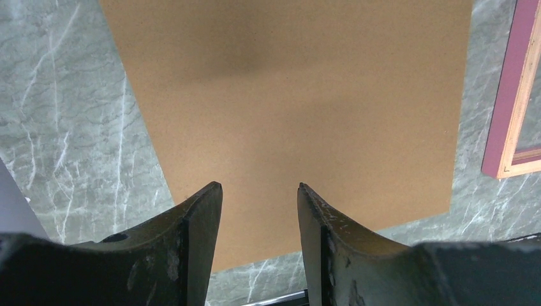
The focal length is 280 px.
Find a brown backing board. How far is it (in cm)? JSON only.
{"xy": [295, 92], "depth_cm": 24.9}
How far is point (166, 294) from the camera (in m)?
0.071
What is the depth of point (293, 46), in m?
0.234
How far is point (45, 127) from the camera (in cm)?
23.0
